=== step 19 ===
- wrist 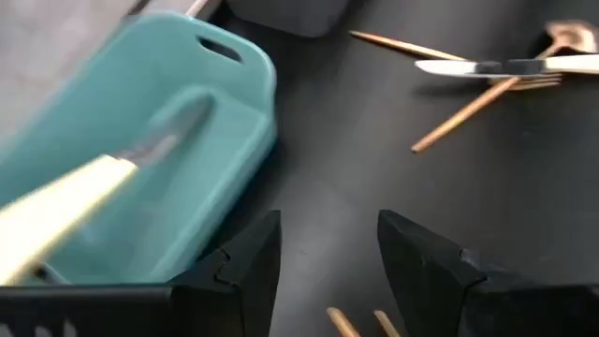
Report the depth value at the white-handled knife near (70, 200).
0.184 meters.
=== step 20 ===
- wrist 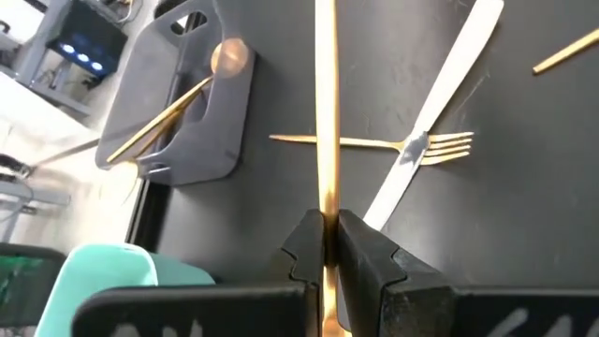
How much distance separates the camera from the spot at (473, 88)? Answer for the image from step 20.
0.223 meters.
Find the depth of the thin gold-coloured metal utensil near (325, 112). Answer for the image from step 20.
0.099 meters.
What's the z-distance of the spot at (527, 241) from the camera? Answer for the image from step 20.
0.175 meters.
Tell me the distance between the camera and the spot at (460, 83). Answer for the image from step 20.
0.228 meters.
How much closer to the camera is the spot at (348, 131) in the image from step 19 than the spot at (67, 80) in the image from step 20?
2.665 meters.
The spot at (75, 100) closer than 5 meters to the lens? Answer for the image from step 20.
Yep.
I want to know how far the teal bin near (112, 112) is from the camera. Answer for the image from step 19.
0.252 meters.
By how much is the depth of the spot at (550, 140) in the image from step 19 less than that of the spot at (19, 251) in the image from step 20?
1.792 meters.
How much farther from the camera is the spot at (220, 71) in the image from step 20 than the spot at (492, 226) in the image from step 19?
0.083 meters.
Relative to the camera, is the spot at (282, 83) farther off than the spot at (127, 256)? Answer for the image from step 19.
Yep.
